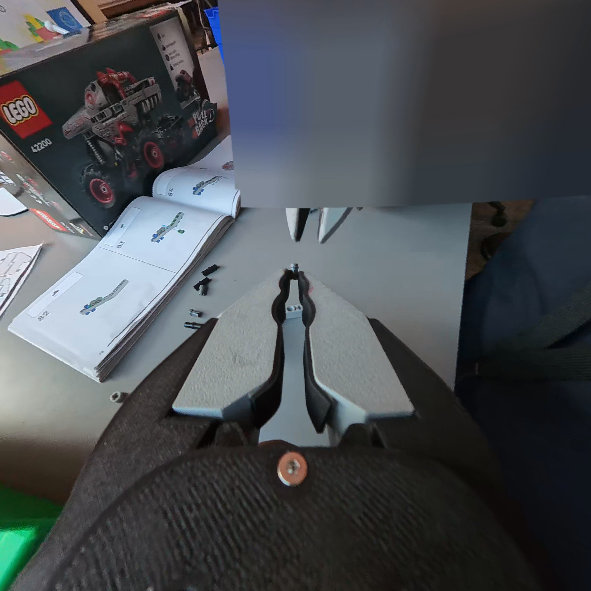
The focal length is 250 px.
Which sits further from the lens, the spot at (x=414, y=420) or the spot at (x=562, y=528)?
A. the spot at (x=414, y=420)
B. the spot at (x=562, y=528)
B
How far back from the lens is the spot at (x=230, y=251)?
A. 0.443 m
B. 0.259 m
B
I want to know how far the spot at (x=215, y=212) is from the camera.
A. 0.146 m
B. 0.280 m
B
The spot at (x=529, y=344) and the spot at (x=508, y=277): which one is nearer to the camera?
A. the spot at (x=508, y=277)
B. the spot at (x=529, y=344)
B
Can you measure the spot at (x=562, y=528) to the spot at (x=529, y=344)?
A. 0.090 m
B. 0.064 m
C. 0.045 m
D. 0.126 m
A
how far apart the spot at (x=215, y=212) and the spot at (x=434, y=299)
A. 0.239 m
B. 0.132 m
A
